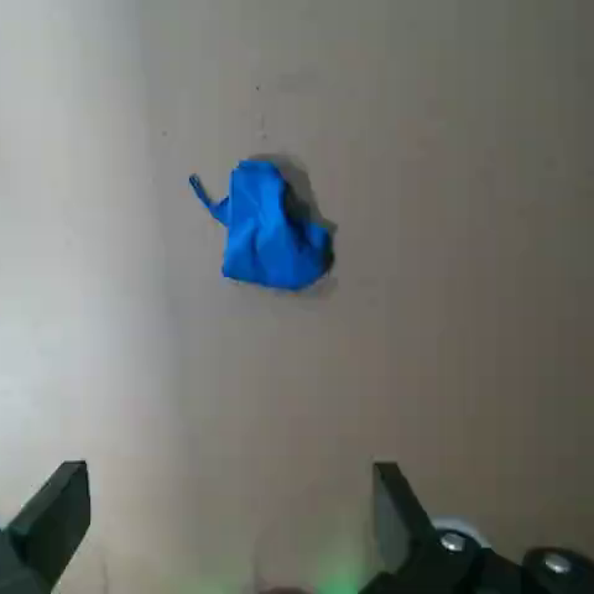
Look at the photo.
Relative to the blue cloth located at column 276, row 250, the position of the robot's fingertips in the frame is lower.
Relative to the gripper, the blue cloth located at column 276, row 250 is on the right.
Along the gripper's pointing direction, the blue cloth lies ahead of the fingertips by 40.5 cm.
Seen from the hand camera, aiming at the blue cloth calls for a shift up.
